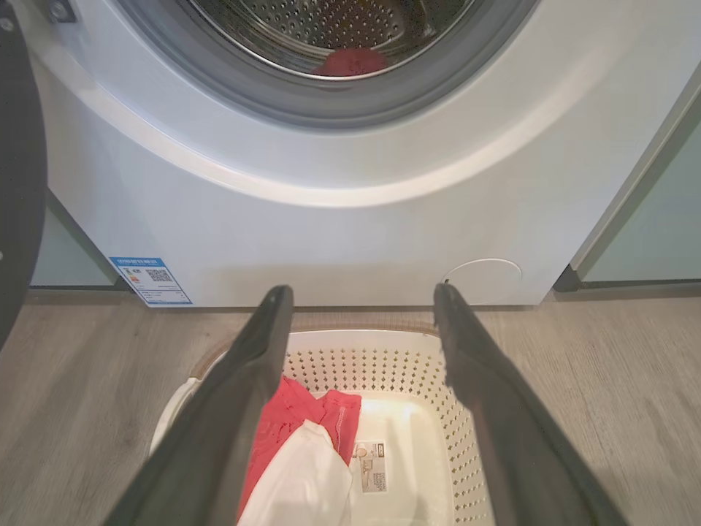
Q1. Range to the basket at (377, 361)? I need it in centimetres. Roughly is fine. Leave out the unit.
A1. 43

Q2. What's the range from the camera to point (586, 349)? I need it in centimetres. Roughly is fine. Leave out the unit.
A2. 51

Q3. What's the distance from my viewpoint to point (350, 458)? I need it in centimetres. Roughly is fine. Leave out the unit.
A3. 42

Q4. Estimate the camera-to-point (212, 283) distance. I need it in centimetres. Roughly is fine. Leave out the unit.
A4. 51

